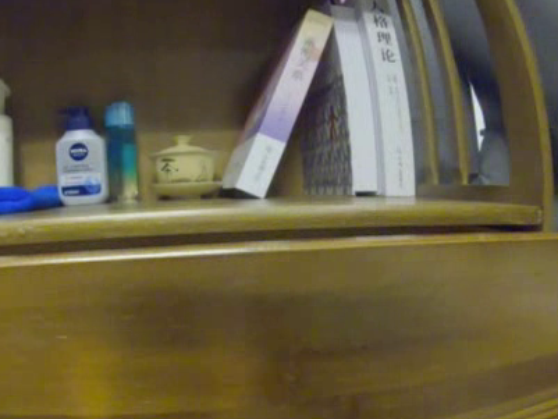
Question: depth of the point at (291,59)
Use cm. No need to be exact.
Answer: 43

Question: Check if the point at (315,311) is closer to camera than the point at (196,234). Reply YES or NO.
Answer: YES

Question: The point at (312,262) is how far from the camera (cm)? No need to be exact.
Answer: 14

Question: Quick one: depth of the point at (525,127) (cm)? No need to be exact.
Answer: 29

Question: Where along the depth axis is the point at (539,255), counting from the camera (cm)? No need to be exact.
Answer: 17

Question: Estimate the distance from the camera to the point at (375,162). Use cm. No need to be exact.
Answer: 46

